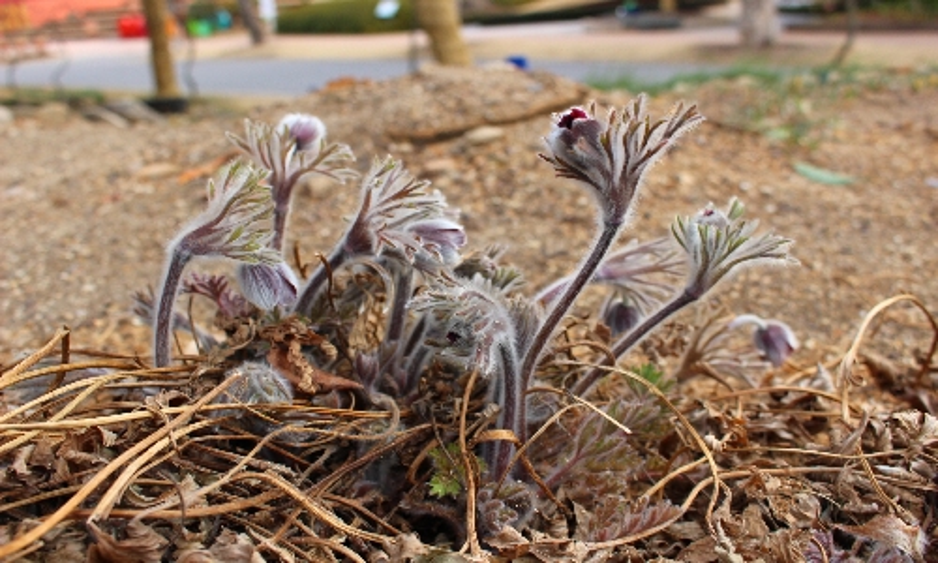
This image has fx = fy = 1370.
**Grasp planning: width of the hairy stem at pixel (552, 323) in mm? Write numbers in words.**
Four millimetres

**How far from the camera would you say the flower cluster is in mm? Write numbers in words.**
Four hundred seventy-five millimetres

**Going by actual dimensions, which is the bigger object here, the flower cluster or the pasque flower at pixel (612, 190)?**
The flower cluster

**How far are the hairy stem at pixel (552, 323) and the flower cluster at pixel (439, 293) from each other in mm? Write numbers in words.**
Forty-one millimetres

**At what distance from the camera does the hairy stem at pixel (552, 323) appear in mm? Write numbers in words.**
Four hundred eighty-one millimetres

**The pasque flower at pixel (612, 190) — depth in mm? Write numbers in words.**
Four hundred seventy-three millimetres

